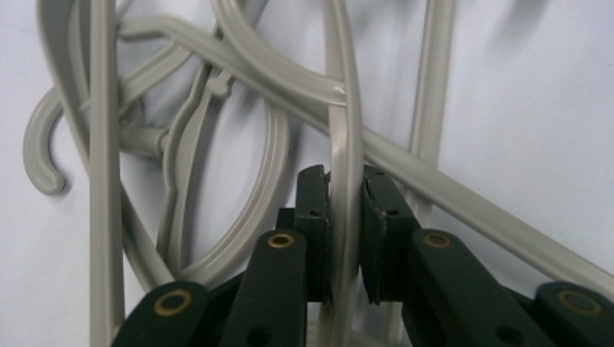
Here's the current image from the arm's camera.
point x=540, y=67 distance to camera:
122 millimetres
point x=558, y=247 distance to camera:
85 millimetres
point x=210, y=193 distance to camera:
135 millimetres
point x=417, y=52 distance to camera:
131 millimetres
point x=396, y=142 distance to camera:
126 millimetres
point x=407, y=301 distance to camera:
74 millimetres
